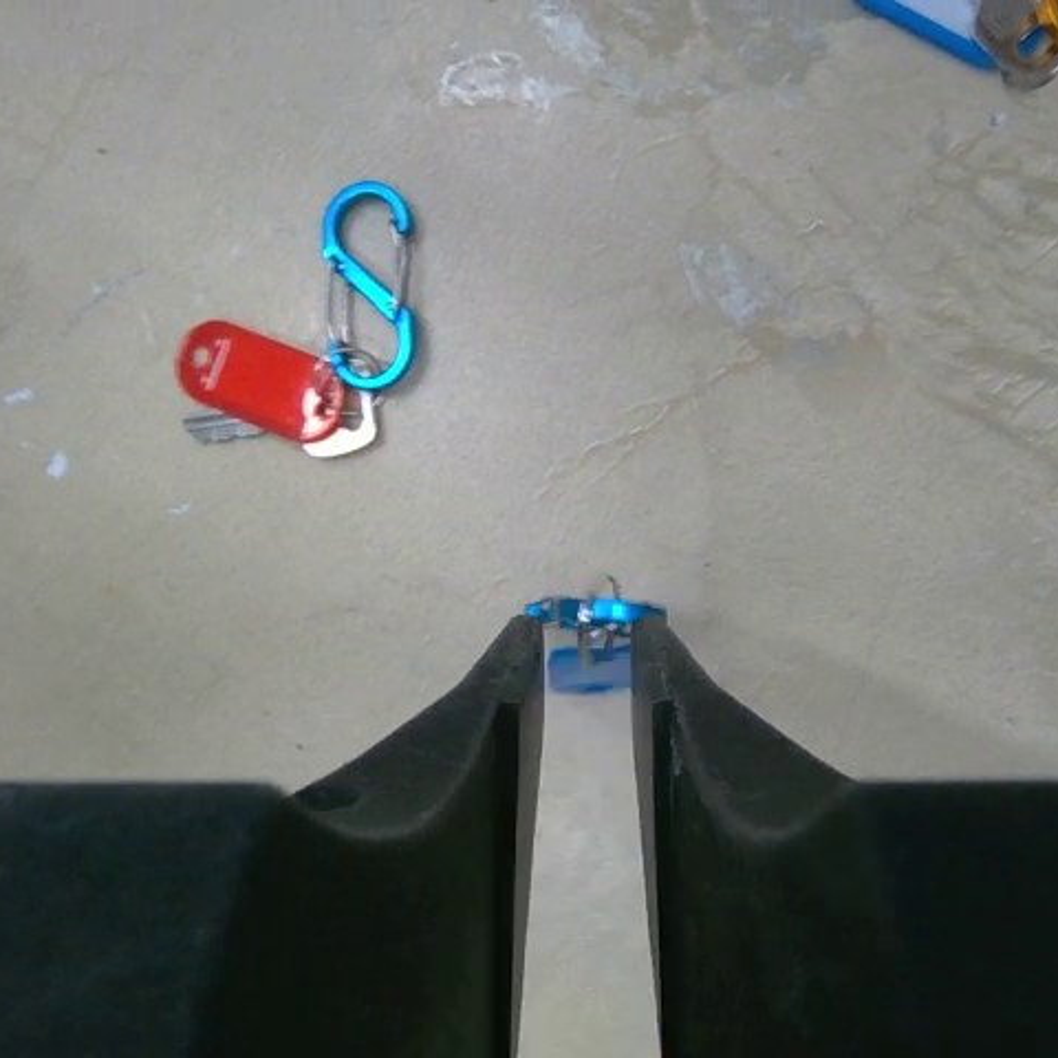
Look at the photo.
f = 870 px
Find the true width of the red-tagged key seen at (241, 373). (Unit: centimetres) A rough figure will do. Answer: About 2 centimeters.
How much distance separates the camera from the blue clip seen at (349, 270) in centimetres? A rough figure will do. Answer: Close to 21 centimeters.
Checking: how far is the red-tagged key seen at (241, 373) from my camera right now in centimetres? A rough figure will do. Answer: That's 22 centimeters.
